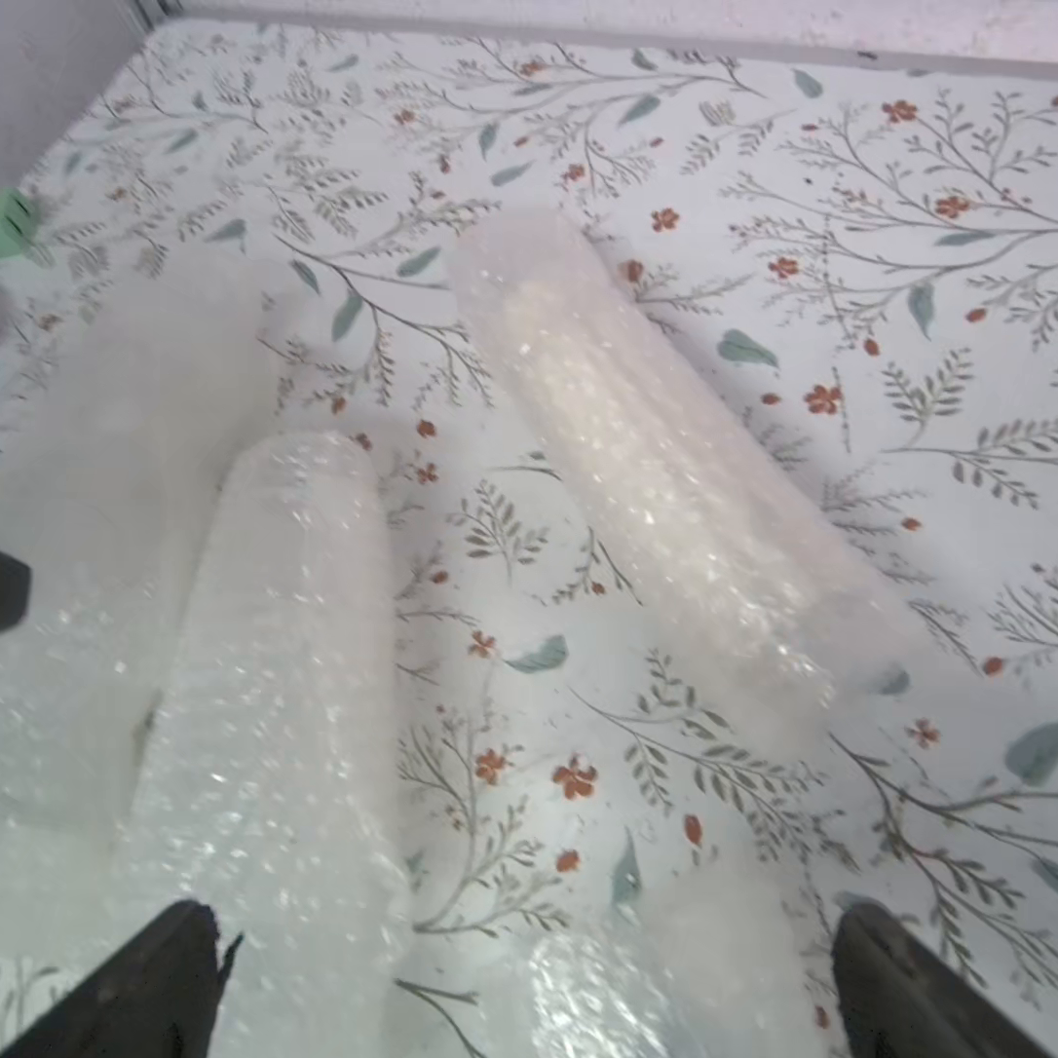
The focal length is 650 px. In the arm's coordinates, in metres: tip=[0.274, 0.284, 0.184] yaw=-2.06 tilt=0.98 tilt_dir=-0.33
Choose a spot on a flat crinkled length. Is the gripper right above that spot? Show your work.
Flat crinkled length: pixel (286, 658)
Going straight down, the gripper lands at: (634, 950)
Error right in the image ≈ -0.106 m
Error up in the image ≈ 0.082 m
Image right, in the arm's axes = (cos(yaw), sin(yaw)) = (cos(-2.06), sin(-2.06)) = (-0.470, -0.883)
Image up, in the arm's axes = (-sin(yaw), cos(yaw)) = (0.883, -0.470)
Move = error right × image right + error up × image up = -0.106 × (-0.470, -0.883) + 0.082 × (0.883, -0.470) = (0.122, 0.055) m
Goal = tip + move = (0.274, 0.284) + (0.122, 0.055) = (0.396, 0.339) m
Length of the move = √(0.122² + 0.055²) = 0.134 m
Lined up (within 0.02 m)? 0.134 ≥ 0.02, so no
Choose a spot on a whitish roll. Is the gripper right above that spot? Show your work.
Whitish roll: pixel (662, 456)
Going straight down, the gripper lands at: (634, 950)
Error right in the image ≈ 0.027 m
Error up in the image ≈ 0.153 m
Image right, in the arm's axes = (cos(yaw), sin(yaw)) = (cos(-2.06), sin(-2.06)) = (-0.470, -0.883)
Image up, in the arm's axes = (-sin(yaw), cos(yaw)) = (0.883, -0.470)
Move = error right × image right + error up × image up = 0.027 × (-0.470, -0.883) + 0.153 × (0.883, -0.470) = (0.122, -0.096) m
Goal = tip + move = (0.274, 0.284) + (0.122, -0.096) = (0.396, 0.188) m
Length of the move = √(0.122² + (-0.096)²) = 0.155 m
Lined up (within 0.02 m)? 0.155 ≥ 0.02, so no
